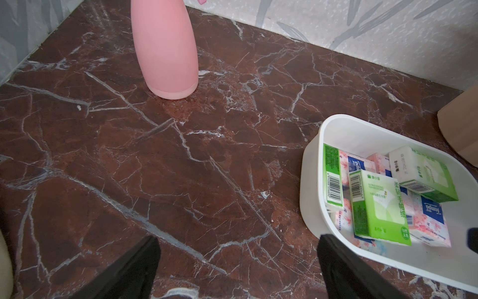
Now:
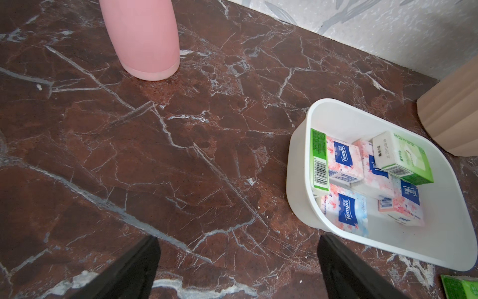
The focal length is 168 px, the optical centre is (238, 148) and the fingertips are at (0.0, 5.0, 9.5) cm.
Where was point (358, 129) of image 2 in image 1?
[373, 144]
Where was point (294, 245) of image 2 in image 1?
[308, 261]
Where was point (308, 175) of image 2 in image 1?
[321, 188]
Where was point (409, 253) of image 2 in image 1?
[432, 275]
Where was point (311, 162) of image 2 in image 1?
[324, 176]
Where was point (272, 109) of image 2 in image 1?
[285, 123]
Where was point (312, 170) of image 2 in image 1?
[325, 185]
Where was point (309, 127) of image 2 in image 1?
[322, 142]
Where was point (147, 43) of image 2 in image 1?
[171, 67]
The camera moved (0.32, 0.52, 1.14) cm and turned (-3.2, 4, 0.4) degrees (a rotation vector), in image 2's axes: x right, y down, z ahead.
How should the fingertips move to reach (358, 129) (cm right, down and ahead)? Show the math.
Match in image 1: (373, 144)
Lens distortion: small
Without the rotation = (373, 144) rotated by (3.2, -4, -0.4) degrees = (355, 134)
Shift in y = 134 - 129 = 5 px, too small to triangulate
Estimated depth ≈ 26.4 cm
Right of the camera ≈ 19.0 cm
Down from the camera ≈ -2.8 cm
From the fingertips = (right, down, depth) - fingertips = (19.0, -2.8, 26.4) - (0.0, 5.0, 9.5) = (19.0, -7.8, 16.9) cm
Would closing now pinch that exact spot? no
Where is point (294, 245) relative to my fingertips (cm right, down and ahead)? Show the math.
Match in image 1: (308, 261)
Lens distortion: small
Without the rotation = (308, 261) rotated by (3.2, -4, -0.4) degrees = (293, 245)
Shift in x = 293 - 294 = -1 px, too small to triangulate
Estimated depth ≈ 21.2 cm
Right of the camera ≈ 7.2 cm
Down from the camera ≈ 11.5 cm
From the fingertips = (right, down, depth) - fingertips = (7.2, 11.5, 21.2) - (0.0, 5.0, 9.5) = (7.2, 6.5, 11.7) cm
Would closing now pinch that exact spot? no
